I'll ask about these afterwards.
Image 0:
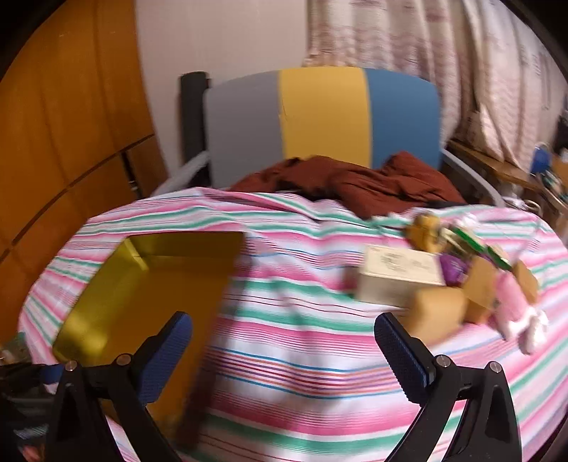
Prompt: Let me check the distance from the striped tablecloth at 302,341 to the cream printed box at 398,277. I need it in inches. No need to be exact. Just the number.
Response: 5

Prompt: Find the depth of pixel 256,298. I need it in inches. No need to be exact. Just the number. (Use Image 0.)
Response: 11

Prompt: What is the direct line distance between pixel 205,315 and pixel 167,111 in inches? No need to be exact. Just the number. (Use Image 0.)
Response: 55

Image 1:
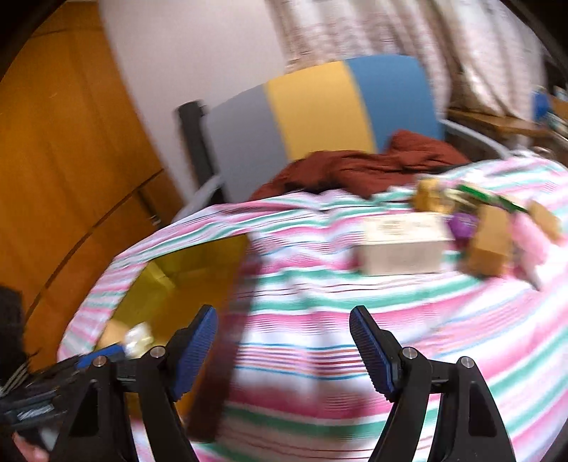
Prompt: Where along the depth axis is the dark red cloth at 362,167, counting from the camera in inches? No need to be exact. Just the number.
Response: 15

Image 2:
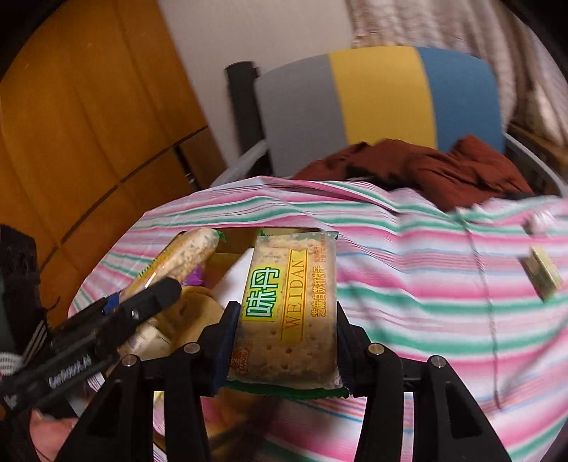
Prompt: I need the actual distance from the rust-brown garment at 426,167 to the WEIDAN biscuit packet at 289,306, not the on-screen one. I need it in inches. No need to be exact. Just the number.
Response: 13

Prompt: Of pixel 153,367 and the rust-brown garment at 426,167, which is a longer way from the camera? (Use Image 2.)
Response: rust-brown garment at 426,167

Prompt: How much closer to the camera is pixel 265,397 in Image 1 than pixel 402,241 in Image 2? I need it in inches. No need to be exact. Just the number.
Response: 4

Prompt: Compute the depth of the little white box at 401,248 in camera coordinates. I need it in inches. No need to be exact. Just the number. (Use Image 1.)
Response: 8

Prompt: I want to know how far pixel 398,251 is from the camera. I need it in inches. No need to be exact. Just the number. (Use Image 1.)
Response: 8

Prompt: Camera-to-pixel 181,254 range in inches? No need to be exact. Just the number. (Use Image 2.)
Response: 6

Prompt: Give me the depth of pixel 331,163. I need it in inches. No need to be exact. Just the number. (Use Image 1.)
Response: 16

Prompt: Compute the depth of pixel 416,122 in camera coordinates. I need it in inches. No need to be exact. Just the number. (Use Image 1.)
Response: 28

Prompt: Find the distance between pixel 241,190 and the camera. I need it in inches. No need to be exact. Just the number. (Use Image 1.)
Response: 41

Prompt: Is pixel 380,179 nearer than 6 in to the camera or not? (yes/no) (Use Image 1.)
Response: no

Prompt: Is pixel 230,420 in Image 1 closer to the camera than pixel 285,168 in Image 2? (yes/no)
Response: yes

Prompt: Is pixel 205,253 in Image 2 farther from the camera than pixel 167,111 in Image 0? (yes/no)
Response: no

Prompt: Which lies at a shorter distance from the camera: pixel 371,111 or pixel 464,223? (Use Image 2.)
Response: pixel 464,223

